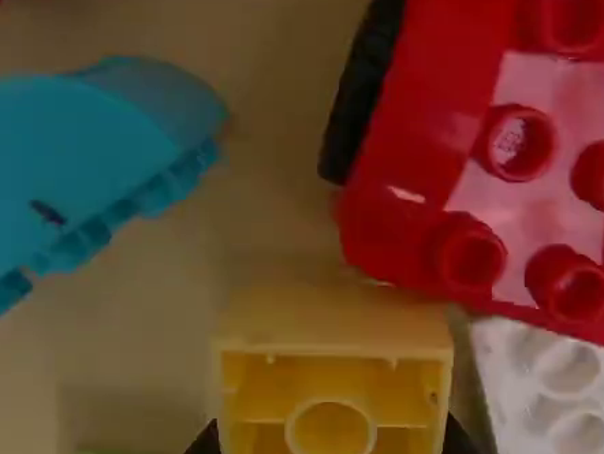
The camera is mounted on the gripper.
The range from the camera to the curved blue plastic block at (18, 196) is 2.8 in.
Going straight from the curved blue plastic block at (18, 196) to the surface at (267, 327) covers 1.5 in.
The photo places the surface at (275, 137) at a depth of 3.7 in.
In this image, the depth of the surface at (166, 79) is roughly 3.1 in.
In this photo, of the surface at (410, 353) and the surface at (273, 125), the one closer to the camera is the surface at (410, 353).
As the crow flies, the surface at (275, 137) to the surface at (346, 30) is 0.8 in.
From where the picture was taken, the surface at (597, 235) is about 2.9 in away.
